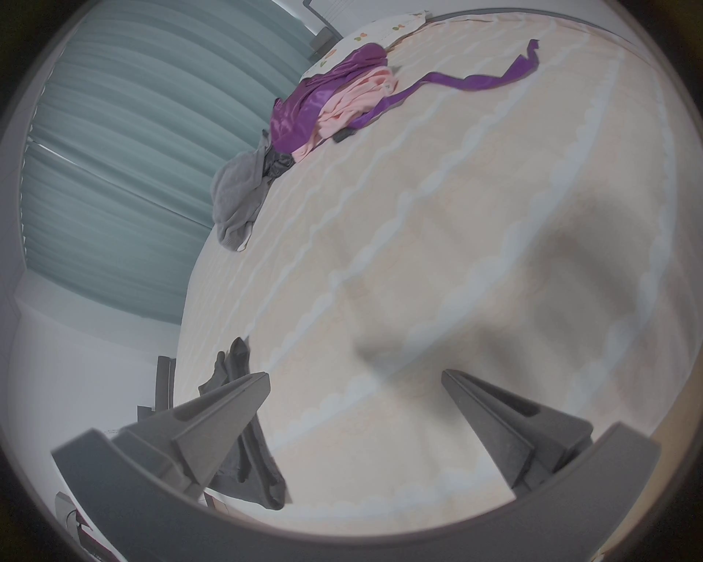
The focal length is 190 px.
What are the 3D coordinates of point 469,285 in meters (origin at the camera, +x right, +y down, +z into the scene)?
(0.065, 0.002, 0.094)

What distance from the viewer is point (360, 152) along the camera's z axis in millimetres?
205

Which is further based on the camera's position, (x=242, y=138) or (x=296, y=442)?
(x=242, y=138)

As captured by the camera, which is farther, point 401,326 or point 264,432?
point 264,432

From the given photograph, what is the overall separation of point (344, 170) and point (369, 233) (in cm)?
11.4

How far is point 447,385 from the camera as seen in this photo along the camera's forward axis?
0.082 m

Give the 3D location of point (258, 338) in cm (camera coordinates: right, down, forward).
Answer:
(-11.8, 7.2, 22.2)

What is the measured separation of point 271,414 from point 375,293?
16.8 cm

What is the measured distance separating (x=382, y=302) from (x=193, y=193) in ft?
5.856

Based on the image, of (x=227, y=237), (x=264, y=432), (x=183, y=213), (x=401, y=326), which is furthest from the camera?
(x=183, y=213)

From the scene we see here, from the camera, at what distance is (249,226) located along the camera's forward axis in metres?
0.385

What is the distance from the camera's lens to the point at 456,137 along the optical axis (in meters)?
0.124

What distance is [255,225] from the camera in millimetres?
376

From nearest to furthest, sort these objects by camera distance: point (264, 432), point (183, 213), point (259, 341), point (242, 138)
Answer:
point (264, 432) < point (259, 341) < point (242, 138) < point (183, 213)

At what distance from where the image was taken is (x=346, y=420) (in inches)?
4.46

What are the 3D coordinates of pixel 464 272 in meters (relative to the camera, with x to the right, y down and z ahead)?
(0.064, -0.005, 0.098)

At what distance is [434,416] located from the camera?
8.2cm

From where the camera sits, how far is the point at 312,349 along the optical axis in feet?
0.510

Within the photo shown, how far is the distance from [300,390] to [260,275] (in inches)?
7.18

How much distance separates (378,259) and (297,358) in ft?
0.375

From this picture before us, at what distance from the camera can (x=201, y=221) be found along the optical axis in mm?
1329

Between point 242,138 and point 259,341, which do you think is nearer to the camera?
point 259,341

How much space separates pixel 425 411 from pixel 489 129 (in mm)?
206
